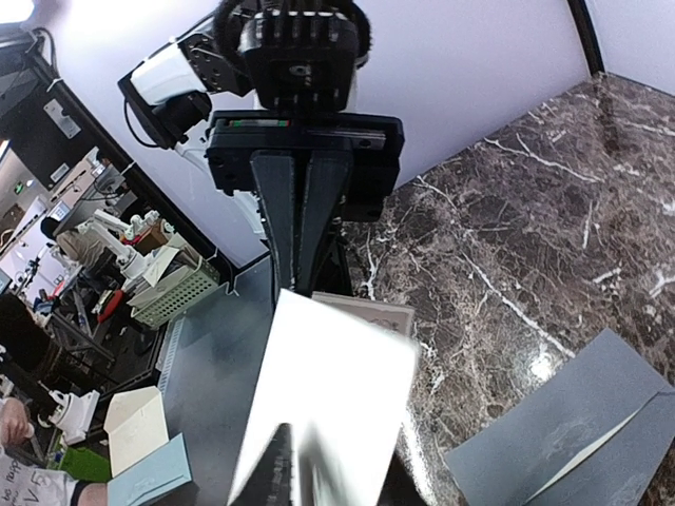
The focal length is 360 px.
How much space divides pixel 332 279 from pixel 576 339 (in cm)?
39.2

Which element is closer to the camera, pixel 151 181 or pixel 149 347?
pixel 151 181

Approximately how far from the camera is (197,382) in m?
0.64

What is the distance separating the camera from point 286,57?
0.343 feet

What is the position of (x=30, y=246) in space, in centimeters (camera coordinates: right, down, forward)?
(-317.2, -7.9, 295.2)

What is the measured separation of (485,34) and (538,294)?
535 millimetres

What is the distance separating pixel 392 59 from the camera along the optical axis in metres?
0.61

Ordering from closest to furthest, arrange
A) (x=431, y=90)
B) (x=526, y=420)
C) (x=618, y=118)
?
1. (x=526, y=420)
2. (x=618, y=118)
3. (x=431, y=90)

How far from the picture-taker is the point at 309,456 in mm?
81

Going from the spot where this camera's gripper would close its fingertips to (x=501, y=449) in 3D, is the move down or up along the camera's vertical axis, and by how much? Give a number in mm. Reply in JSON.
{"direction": "down", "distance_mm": 135}

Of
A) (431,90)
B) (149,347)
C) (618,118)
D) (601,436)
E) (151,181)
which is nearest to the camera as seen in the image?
(601,436)

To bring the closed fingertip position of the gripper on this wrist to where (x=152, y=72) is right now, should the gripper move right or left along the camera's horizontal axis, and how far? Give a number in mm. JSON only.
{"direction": "left", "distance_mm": 193}

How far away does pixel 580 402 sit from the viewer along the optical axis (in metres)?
0.27

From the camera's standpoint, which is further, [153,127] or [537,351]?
[153,127]

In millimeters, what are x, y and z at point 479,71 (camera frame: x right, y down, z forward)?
(309, -372, 629)

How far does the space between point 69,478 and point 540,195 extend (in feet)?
4.26

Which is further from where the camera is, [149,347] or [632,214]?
[149,347]

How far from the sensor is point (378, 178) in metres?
0.19

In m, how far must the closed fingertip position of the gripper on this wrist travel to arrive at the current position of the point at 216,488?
0.47

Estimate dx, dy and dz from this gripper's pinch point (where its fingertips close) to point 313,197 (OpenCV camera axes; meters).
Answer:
(-0.007, -0.077, 0.066)

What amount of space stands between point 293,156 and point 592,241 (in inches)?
15.95

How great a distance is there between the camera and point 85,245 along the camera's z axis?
8.922 feet

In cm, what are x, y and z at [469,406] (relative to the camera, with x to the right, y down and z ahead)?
(15.0, 16.1, 33.8)

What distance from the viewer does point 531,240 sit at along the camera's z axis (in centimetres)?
43.4

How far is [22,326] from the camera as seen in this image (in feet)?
5.83

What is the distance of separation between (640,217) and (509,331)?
9.28 inches

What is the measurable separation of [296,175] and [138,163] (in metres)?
0.66
